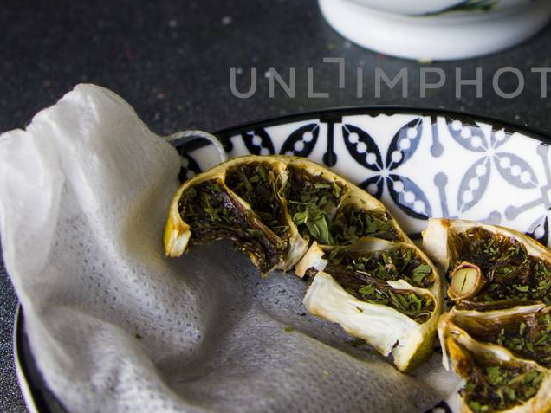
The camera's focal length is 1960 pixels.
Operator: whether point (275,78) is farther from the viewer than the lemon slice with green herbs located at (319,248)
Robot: yes
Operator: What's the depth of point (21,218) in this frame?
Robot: around 12.3 inches
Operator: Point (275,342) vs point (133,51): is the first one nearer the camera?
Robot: yes
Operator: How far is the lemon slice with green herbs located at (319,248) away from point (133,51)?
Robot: around 4.3 inches
